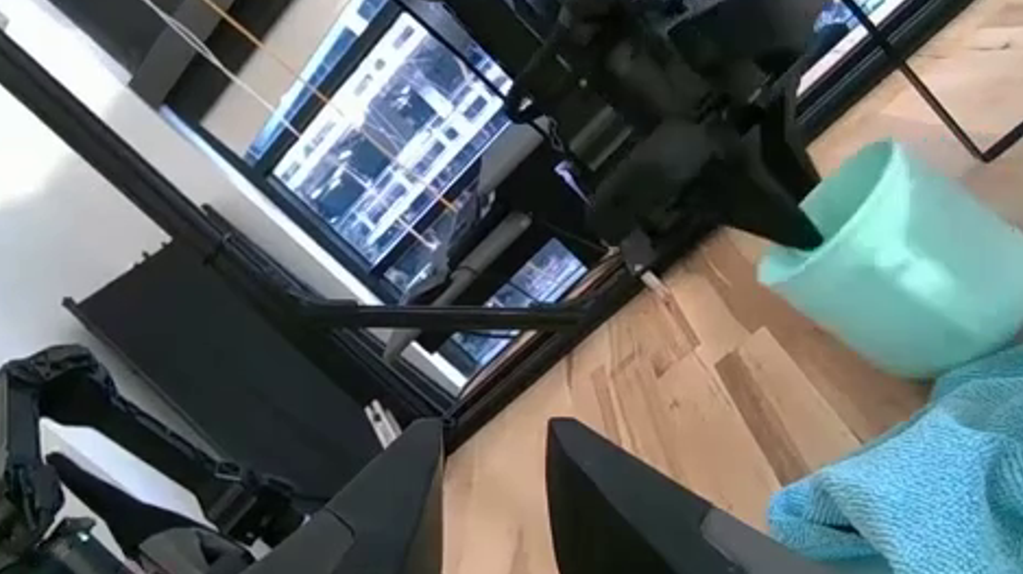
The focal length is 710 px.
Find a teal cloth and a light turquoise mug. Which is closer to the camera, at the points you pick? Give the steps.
Teal cloth: pixel (971, 503), depth ≈ 21.7 cm
Light turquoise mug: pixel (917, 282), depth ≈ 30.8 cm
Depths: 21.7 < 30.8
Closer to the camera: teal cloth
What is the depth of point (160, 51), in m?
3.506
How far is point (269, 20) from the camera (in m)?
3.475
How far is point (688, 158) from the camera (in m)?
0.338
